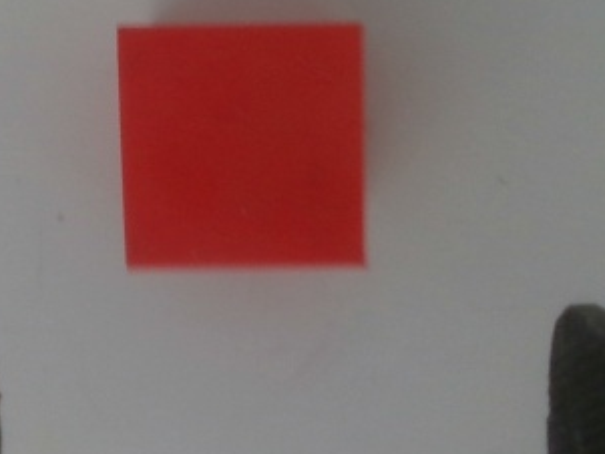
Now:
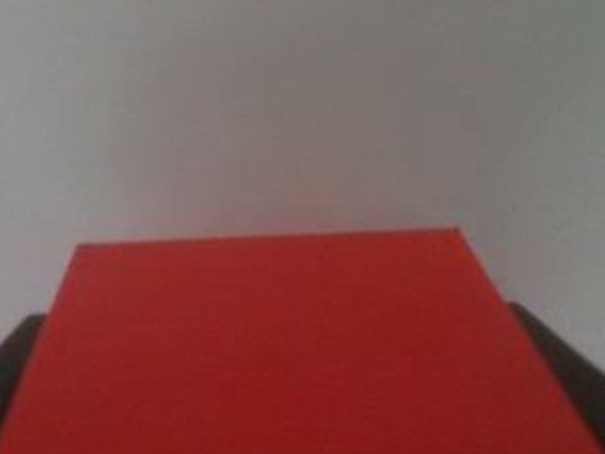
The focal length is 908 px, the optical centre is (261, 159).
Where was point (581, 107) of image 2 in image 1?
[494, 29]
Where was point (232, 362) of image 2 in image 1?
[268, 87]
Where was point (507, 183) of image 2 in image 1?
[448, 77]
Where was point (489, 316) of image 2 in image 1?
on the gripper
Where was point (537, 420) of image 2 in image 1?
on the gripper
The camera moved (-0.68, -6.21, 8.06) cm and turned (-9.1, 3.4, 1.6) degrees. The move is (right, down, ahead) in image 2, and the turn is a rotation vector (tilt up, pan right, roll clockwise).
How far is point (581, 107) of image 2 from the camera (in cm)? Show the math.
Same point in image 1: (494, 29)
Lens distortion: small
Without the rotation = (494, 29) rotated by (9.1, -3.4, -1.6) degrees = (439, -126)
Parallax in y = -126 - 107 = -233 px
Pixels from centre = -126 - 159 = -285 px
Depth = (focal length * move down - pixels from centre * move ahead) / parallax = (908 * (-6.21) - (-285) * 8.06) / (-233) = (-5638.68 - (-2297.1)) / (-233) = -3341.58 / (-233) = 14.3 cm
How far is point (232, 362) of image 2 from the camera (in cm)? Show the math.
Same point in image 1: (268, 87)
Lens distortion: small
Without the rotation = (268, 87) rotated by (9.1, -3.4, -1.6) degrees = (209, -61)
Parallax in y = -61 - 362 = -423 px
Pixels from centre = -61 - 159 = -220 px
Depth = (focal length * move down - pixels from centre * move ahead) / parallax = (908 * (-6.21) - (-220) * 8.06) / (-423) = (-5638.68 - (-1773.2)) / (-423) = -3865.48 / (-423) = 9.1 cm
